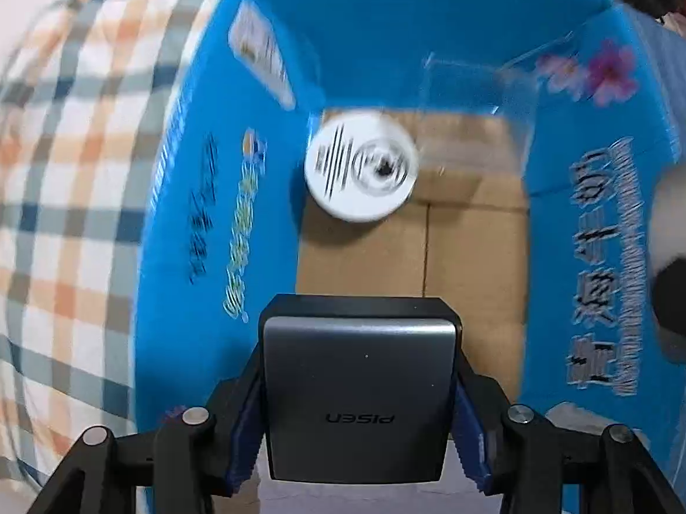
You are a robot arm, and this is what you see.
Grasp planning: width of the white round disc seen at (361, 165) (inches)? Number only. 2.8
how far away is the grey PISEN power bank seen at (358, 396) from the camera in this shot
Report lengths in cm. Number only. 9.0
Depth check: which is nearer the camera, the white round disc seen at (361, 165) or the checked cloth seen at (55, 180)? white round disc
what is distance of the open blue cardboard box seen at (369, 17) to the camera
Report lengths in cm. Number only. 20.0
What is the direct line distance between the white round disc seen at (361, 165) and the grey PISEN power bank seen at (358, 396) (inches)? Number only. 6.0
